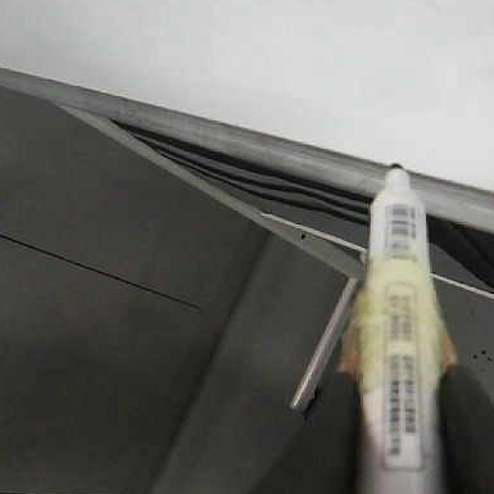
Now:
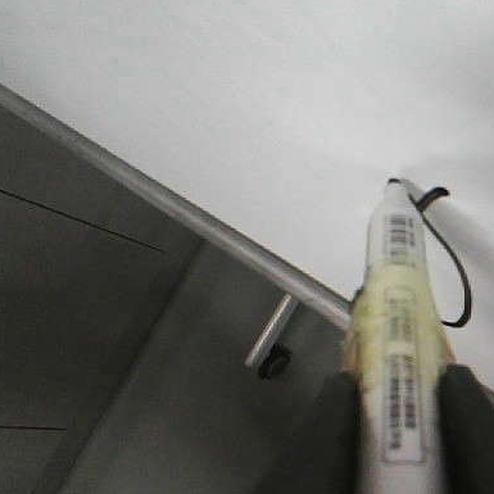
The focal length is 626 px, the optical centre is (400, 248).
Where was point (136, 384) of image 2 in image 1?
[186, 446]
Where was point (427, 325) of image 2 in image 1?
moved
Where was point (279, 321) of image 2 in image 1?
[321, 359]
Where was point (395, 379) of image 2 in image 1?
moved
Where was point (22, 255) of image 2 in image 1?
[72, 317]
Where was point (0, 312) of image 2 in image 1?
[53, 374]
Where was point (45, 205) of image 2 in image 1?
[91, 267]
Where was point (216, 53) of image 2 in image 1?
out of view
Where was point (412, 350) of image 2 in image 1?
moved
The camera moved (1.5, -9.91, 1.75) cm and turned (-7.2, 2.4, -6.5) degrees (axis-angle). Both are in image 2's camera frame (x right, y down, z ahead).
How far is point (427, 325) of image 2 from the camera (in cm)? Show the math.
In image 1: it moved, so can't triangulate
Estimated depth ≈ 11.9 cm
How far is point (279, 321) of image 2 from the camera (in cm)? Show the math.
In image 1: (321, 359)
Lens distortion: small
Without the rotation = (321, 359) rotated by (7.2, -2.4, 6.5) degrees = (288, 269)
Shift in y = 269 - 321 = -52 px
Pixels from centre = 269 - 248 = 21 px
Depth = (focal length * move down - pixels from centre * move ahead) / shift = (626 * (-9.91) - 21 * 1.75) / (-52) = (-6203.66 - 36.75) / (-52) = -6240.41 / (-52) = 120.0 cm
